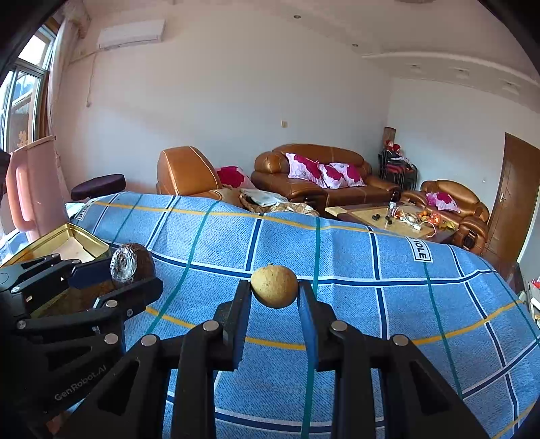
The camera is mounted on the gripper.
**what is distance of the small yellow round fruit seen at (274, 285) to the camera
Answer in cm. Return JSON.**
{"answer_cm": 11}

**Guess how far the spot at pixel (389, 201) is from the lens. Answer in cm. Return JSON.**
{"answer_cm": 274}

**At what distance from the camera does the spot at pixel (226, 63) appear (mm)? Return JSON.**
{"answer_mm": 1848}

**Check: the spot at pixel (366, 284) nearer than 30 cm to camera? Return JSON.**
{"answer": true}

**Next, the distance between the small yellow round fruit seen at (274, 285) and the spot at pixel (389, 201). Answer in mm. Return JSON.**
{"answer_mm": 3203}

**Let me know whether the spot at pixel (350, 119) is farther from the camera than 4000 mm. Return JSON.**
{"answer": false}

